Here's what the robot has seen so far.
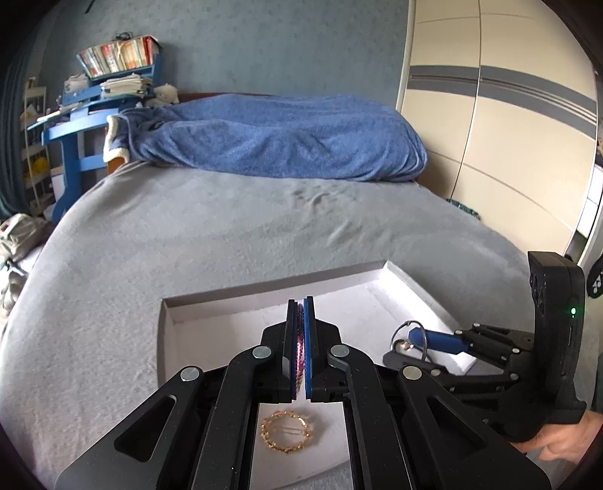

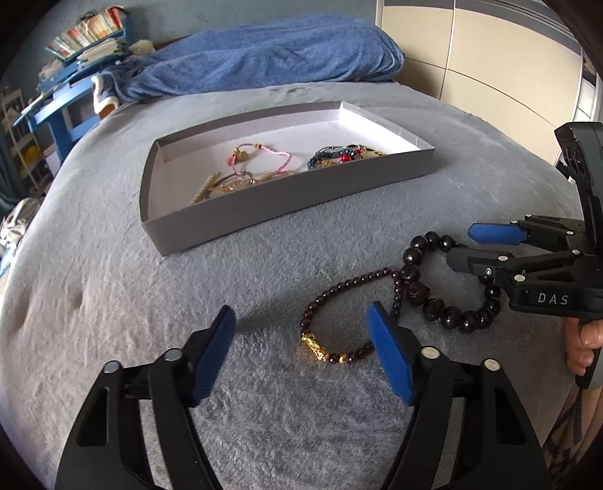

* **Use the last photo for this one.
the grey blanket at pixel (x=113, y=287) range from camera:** 132mm
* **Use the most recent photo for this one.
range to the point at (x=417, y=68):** 1136mm
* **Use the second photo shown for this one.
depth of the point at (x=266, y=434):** 82mm
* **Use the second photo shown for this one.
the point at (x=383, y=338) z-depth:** 89mm
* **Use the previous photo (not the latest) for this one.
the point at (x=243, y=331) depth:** 224mm
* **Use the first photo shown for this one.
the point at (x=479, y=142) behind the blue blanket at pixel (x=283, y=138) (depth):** 208mm
